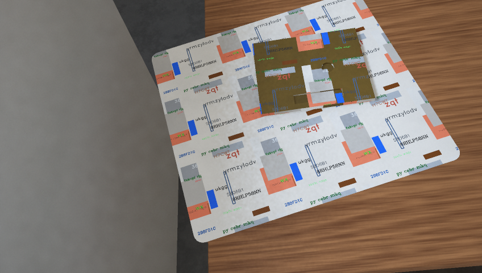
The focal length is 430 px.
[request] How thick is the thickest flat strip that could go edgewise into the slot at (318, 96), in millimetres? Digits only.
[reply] 21
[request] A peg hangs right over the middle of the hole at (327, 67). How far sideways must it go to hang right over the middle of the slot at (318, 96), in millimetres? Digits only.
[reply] 72
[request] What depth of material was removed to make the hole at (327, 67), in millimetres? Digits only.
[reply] 4
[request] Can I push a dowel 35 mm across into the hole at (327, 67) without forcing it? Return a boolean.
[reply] False
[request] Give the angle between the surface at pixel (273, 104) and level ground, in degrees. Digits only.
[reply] 0
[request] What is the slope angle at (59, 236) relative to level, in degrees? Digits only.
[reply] 90
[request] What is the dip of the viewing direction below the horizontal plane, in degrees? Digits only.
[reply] 59
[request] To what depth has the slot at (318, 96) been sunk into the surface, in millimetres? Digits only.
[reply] 3
